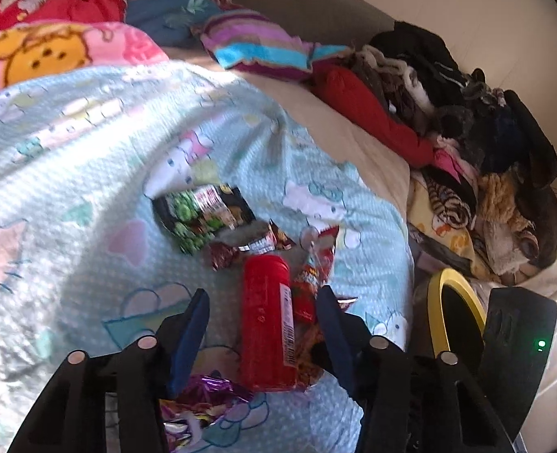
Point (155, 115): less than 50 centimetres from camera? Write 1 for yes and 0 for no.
1
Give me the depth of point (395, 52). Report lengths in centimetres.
Point (395, 52) lies at roughly 80.3 centimetres from the camera.
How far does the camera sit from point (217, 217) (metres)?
Measured from the camera, point (217, 217) is 0.198 metres away.
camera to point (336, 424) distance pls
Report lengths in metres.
From the viewpoint of this photo, point (336, 424) is 0.138 metres away.
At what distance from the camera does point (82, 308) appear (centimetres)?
Seen from the camera, point (82, 308) lies at a depth of 11.2 centimetres.
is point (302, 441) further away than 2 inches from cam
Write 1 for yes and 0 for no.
1
